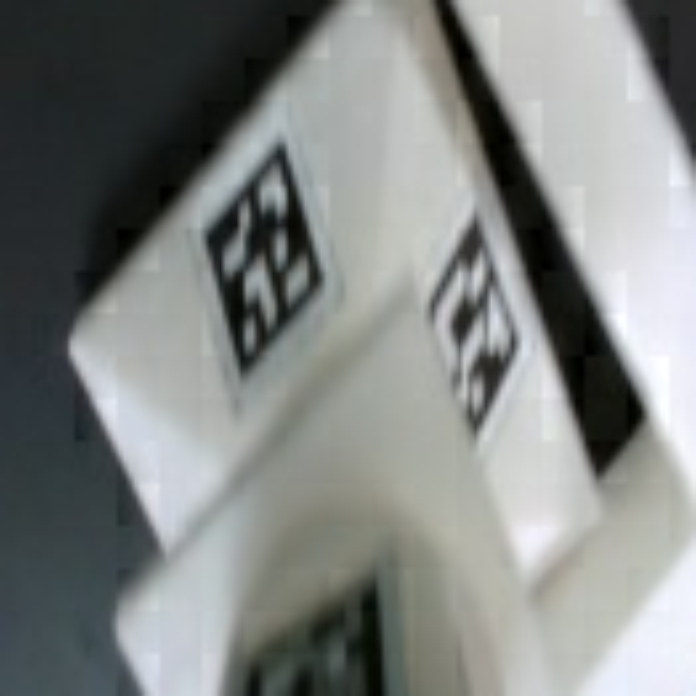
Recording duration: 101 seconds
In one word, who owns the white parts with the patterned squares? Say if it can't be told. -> Unknown
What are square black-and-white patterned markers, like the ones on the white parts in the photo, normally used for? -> They help a camera identify a part and track its position and angle.
Compare the point at <390, 278> with the spot at <358, 677>: which one is closer to the camera? -> spot at <358, 677>
What's the range from the camera to the point at <55, 597>? Measure in cm. Round it. Number only. -> 20
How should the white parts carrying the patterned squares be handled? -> Hold them gently by their plain areas so the patterned squares don't get scratched or smudged.
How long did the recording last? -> The recording lasted 101 seconds.
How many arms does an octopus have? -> An octopus has eight arms.
